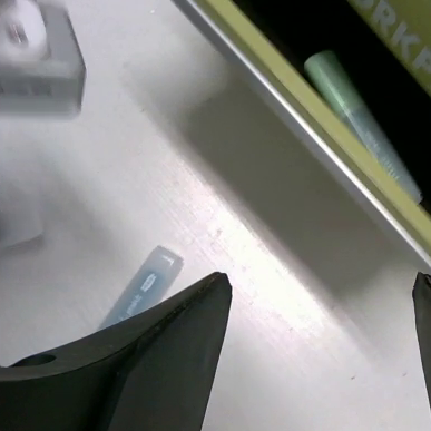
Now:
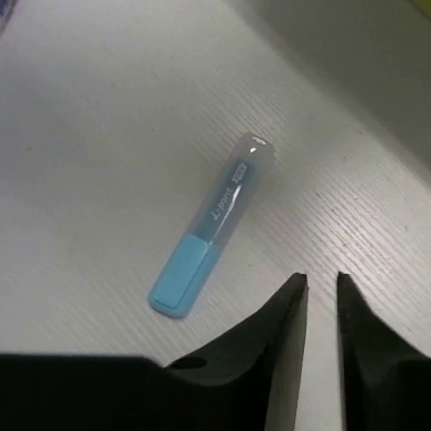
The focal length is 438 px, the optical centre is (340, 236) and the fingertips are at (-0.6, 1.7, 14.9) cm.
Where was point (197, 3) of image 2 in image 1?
[128, 124]
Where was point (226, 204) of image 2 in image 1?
[134, 309]
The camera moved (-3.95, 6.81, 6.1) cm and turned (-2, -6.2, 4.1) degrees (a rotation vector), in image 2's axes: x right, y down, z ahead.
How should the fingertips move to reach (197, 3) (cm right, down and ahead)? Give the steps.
Same point in image 1: (128, 124)
Lens distortion: small
With the camera's turn undone = (128, 124) rotated by (2, 6.2, -4.1) degrees = (175, 126)
Parallax in y = 126 − 3 = 123 px
Pixels from centre = 126 − 236 = -110 px
Depth = (focal length × move down − pixels from centre × move ahead) / parallax = (438 × 6.81 − (-110) × 6.1) / 123 = (2982.78 − (-671)) / 123 = 3653.78 / 123 = 29.7 cm
Right of the camera ≈ -9.8 cm
Down from the camera ≈ -16.0 cm
From the fingertips = (right, down, depth) − fingertips = (-9.8, -16.0, 29.7) − (-0.6, 1.7, 14.9) = (-9.2, -17.7, 14.8) cm
Between the fingers? no
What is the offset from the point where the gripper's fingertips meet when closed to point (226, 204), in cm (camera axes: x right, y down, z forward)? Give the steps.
Same point in image 1: (134, 309)
Lens distortion: small
With the camera's turn undone = (134, 309) rotated by (2, 6.2, -4.1) degrees = (195, 303)
Parallax in y = 303 − 204 = 99 px
Pixels from centre = 303 − 236 = 67 px
Depth = (focal length × move down − pixels from centre × move ahead) / parallax = (438 × 6.81 − 67 × 6.1) / 99 = (2982.78 − 408.7) / 99 = 2574.08 / 99 = 26.0 cm
Right of the camera = (x − centre x) × depth / focal length = (226 − 340) × 26.0 / 438 = -6.8 cm
Down from the camera = (y − centre y) × depth / focal length = (204 − 236) × 26.0 / 438 = -1.9 cm
From the fingertips = (right, down, depth) − fingertips = (-6.8, -1.9, 26.0) − (-0.6, 1.7, 14.9) = (-6.2, -3.6, 11.1) cm
Between the fingers? no
